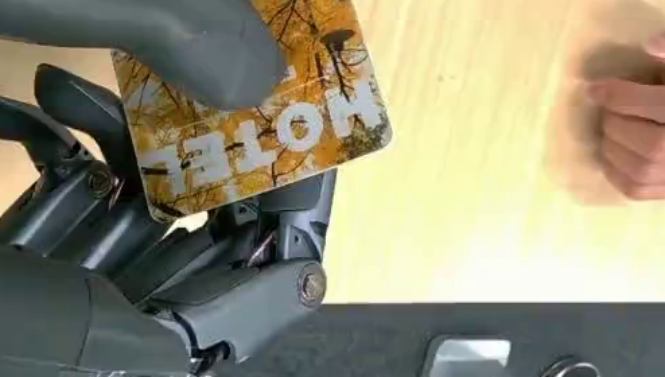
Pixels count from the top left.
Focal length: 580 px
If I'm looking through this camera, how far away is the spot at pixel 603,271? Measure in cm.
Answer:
43 cm or so.
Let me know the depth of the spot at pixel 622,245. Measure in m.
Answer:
The depth is 0.44 m.
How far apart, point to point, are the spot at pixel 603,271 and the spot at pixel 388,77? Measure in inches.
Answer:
It comes to 10 in.
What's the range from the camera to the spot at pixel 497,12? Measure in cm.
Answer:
Around 30 cm.
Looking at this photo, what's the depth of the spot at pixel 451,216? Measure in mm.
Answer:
Roughly 323 mm from the viewpoint.
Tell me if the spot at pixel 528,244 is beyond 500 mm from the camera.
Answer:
no
